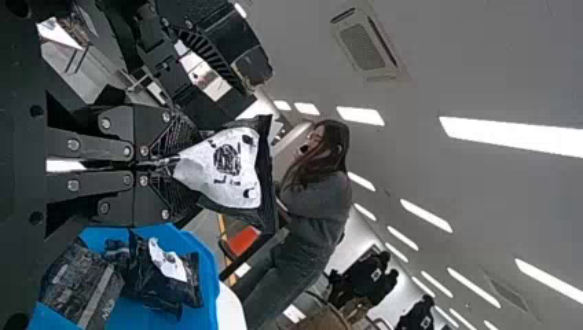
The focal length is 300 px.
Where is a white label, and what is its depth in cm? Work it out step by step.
Location: (167, 260)
Edge pixels: (149, 243), (186, 280)
Span in pixels = sqrt((186 - 149)^2 + (280 - 243)^2) = 52 px
True span ≈ 7.4 cm
Depth = focal length * true span / span in pixels = 300 * 7.4 / 52 = 42.7 cm
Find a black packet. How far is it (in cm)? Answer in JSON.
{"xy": [81, 285], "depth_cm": 33.8}
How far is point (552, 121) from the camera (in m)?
2.132
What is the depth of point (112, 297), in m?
0.358
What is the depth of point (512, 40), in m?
1.962
